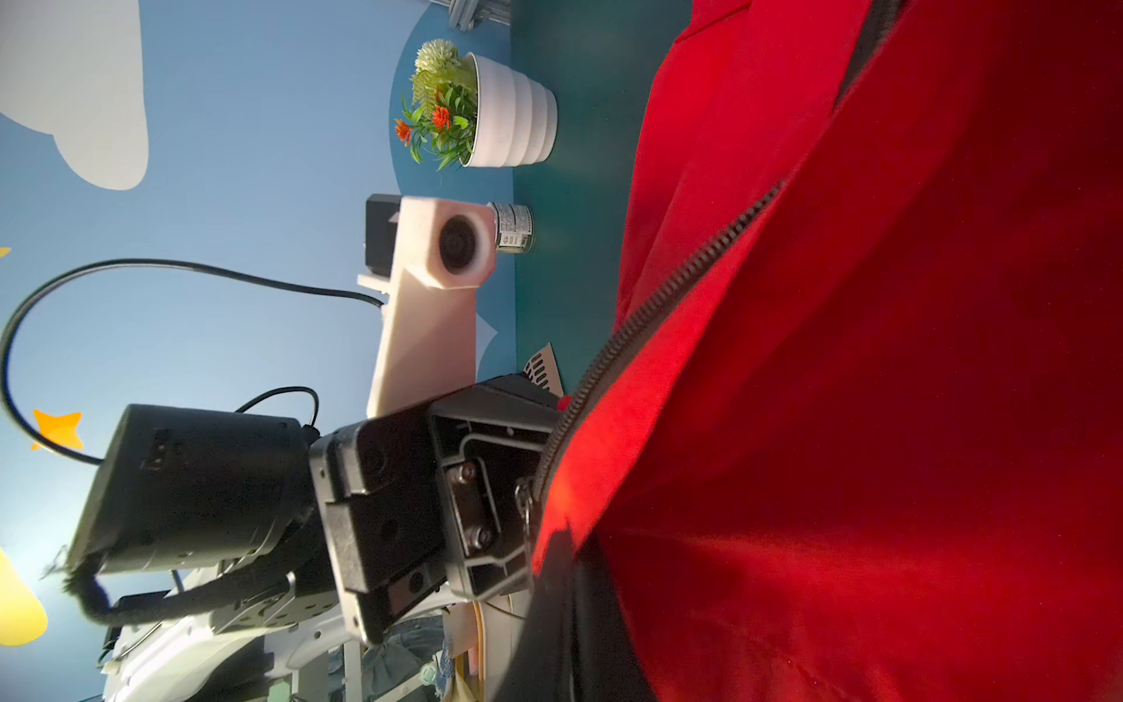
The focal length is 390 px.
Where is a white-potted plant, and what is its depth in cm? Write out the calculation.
Pixel: (481, 115)
Edge pixels: (412, 94), (553, 141)
Size in the image = √((553 − 412)² + (141 − 94)²) = 149 px
Real size ≈ 18.4 cm
Depth = focal length × real size ÷ size in the image = 390 × 18.4 ÷ 149 = 48.2 cm
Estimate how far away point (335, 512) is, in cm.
12.2
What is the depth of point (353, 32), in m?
0.627
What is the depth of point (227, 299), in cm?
58.3
